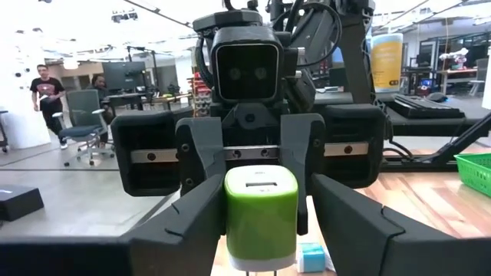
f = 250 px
My fingers vs the green charger block at (261, 186): how far apart, left to right?
0.005 meters left, roughly.

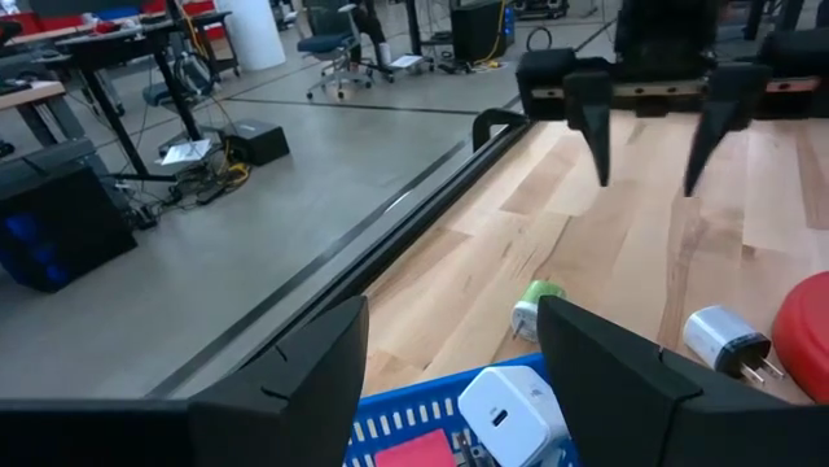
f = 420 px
My fingers vs the blue tray at (402, 414): how far apart, left to right?
0.018 meters left, roughly.

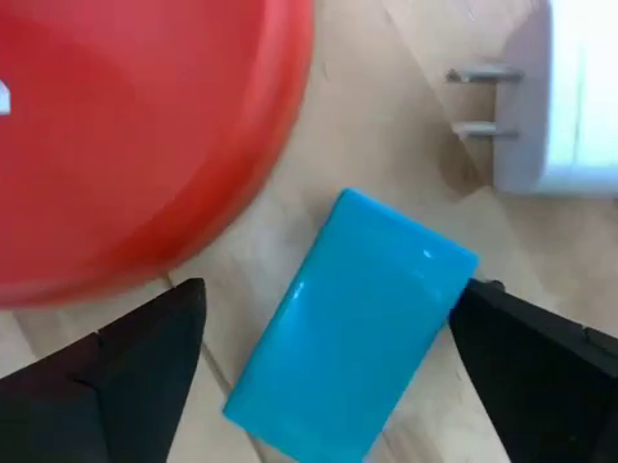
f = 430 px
My fingers vs the white charger at (599, 129): how far apart, left to right?
0.052 meters right, roughly.

